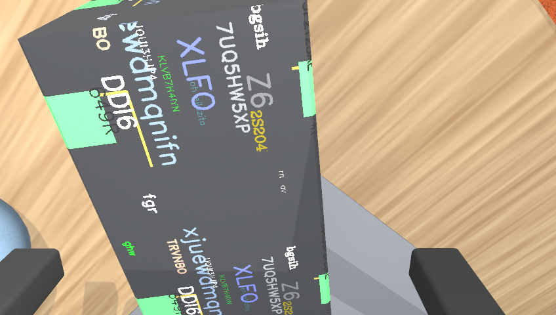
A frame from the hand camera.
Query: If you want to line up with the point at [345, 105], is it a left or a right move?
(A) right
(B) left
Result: (A) right
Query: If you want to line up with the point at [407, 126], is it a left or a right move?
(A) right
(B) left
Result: (A) right
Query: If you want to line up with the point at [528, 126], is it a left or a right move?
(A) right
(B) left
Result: (A) right
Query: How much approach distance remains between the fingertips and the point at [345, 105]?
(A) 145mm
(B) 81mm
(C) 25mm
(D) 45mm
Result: (D) 45mm
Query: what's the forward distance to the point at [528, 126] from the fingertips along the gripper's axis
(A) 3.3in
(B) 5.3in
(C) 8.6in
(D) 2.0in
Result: (D) 2.0in
